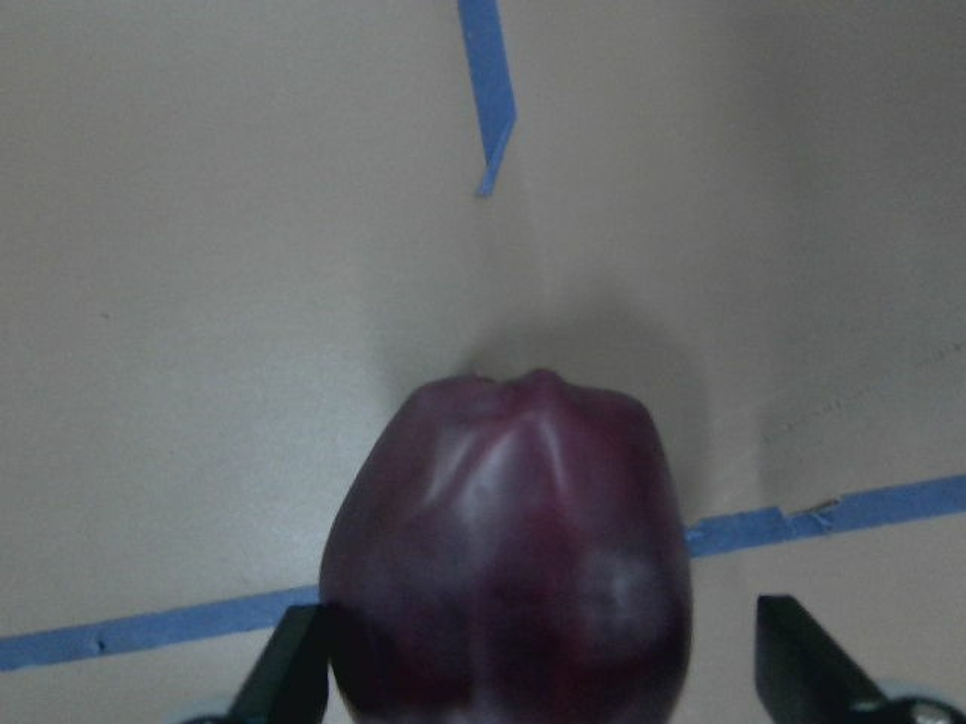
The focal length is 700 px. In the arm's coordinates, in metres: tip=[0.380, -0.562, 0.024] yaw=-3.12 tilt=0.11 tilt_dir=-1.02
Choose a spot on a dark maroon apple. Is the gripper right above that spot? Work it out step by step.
Dark maroon apple: pixel (504, 584)
Where the gripper would land: (538, 616)
Offset right in the picture: about -0.006 m
Offset up in the picture: about 0.015 m
Picture right, in the arm's axes = (cos(yaw), sin(yaw)) = (cos(-3.12), sin(-3.12)) = (-1.000, -0.022)
Picture up, in the arm's axes = (-sin(yaw), cos(yaw)) = (0.022, -1.000)
Move = offset right * picture right + offset up * picture up = -0.006 * (-1.000, -0.022) + 0.015 * (0.022, -1.000) = (0.006, -0.015) m
New position = tip + move = (0.380, -0.562) + (0.006, -0.015) = (0.386, -0.577) m
Distance to move = sqrt(0.006^2 + (-0.015)^2) = 0.016 m
Lined up (within 0.02 m)? 0.016 < 0.02, so yes
